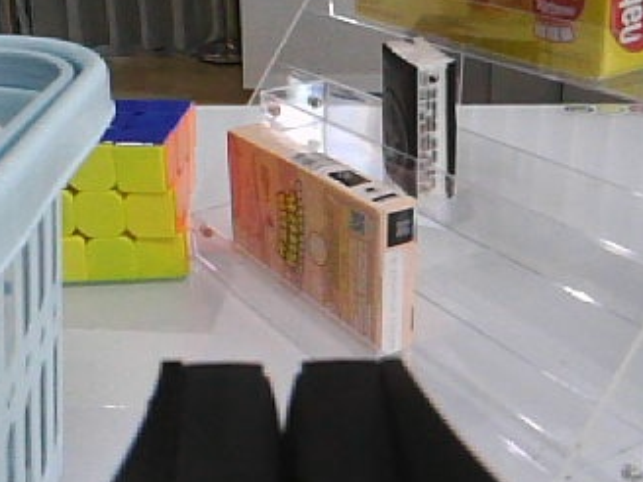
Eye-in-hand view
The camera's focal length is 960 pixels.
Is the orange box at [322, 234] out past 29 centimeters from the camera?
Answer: Yes
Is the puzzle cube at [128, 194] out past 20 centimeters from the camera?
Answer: Yes
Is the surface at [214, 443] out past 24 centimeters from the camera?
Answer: No
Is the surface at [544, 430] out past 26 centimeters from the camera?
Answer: Yes
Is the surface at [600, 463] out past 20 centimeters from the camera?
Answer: Yes
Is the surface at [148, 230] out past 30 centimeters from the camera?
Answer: Yes
